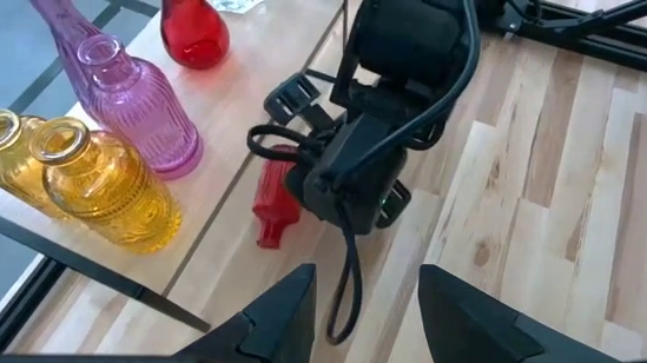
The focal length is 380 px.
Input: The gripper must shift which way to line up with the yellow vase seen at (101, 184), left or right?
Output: left
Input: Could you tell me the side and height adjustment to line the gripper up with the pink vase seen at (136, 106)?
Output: left by 16.1 cm; up by 3.5 cm
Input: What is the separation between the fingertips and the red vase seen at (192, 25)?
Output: 37.4 cm
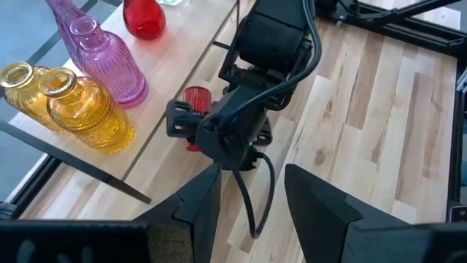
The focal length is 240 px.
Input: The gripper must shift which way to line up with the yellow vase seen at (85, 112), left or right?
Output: left
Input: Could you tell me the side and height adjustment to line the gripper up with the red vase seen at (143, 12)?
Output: left by 15.8 cm; up by 11.0 cm
